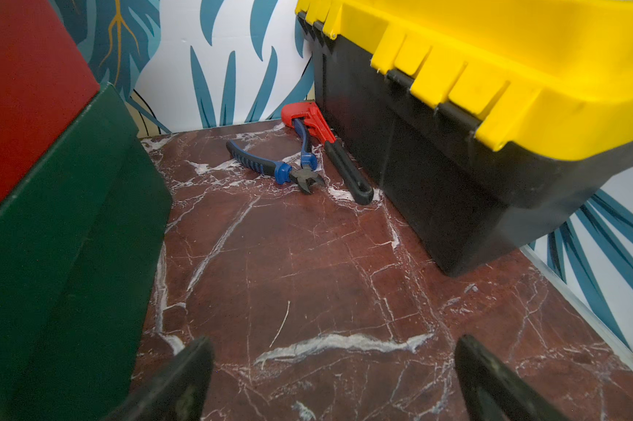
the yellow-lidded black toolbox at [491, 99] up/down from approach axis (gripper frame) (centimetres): 7.8 up
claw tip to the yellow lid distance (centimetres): 14.3
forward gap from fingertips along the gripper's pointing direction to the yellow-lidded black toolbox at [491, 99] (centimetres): 6.7
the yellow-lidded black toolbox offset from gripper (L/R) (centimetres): 7.6 to the right
